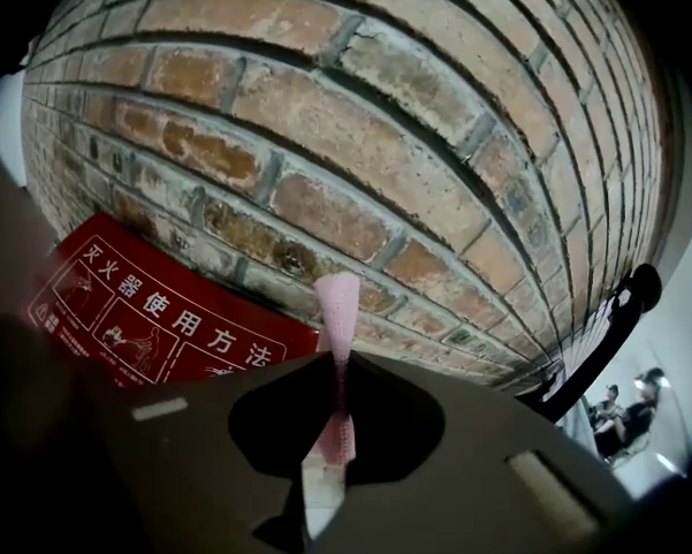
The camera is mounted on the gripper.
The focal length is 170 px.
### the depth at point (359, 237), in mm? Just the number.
155

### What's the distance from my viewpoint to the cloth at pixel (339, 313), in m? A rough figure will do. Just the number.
0.10

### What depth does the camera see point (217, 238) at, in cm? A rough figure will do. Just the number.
16

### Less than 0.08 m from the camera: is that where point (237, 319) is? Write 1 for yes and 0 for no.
0

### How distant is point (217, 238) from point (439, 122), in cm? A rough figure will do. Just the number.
23

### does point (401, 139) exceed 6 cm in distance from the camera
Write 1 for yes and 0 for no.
1

